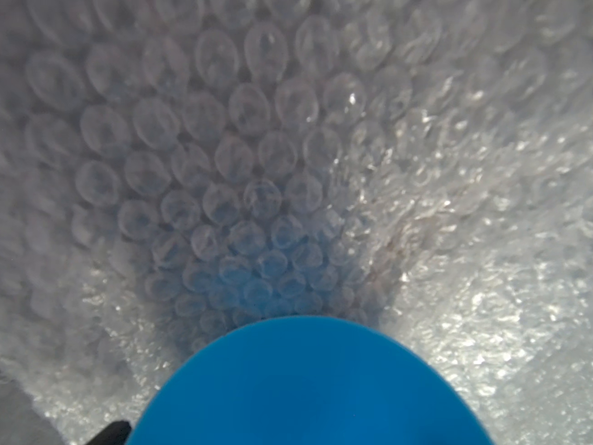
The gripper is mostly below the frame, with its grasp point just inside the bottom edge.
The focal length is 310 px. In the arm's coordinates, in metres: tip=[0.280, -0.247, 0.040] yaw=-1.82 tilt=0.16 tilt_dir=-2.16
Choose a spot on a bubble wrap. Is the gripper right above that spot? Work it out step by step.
Bubble wrap: pixel (143, 174)
Where the gripper would land: (266, 373)
Error right in the picture ≈ -0.030 m
Error up in the picture ≈ 0.072 m
Picture right, in the arm's axes = (cos(yaw), sin(yaw)) = (cos(-1.82), sin(-1.82)) = (-0.247, -0.969)
Picture up, in the arm's axes = (-sin(yaw), cos(yaw)) = (0.969, -0.247)
Move = error right · picture right + error up · picture up = -0.030 · (-0.247, -0.969) + 0.072 · (0.969, -0.247) = (0.077, 0.011) m
Target = tip + move = (0.280, -0.247) + (0.077, 0.011) = (0.357, -0.236) m
Length of the move = √(0.077² + 0.011²) = 0.078 m
Lined up (within 0.02 m)? 0.078 ≥ 0.02, so no
